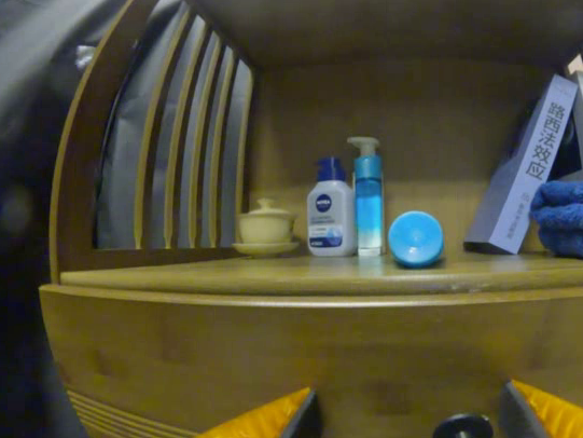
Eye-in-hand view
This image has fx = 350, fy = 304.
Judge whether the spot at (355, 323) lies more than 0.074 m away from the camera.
yes
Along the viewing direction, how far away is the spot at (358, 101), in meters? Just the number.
0.551
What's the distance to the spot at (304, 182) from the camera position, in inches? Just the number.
22.1
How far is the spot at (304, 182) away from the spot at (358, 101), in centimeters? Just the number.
17.6
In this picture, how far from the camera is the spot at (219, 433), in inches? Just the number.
4.0
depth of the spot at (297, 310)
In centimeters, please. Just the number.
14.2
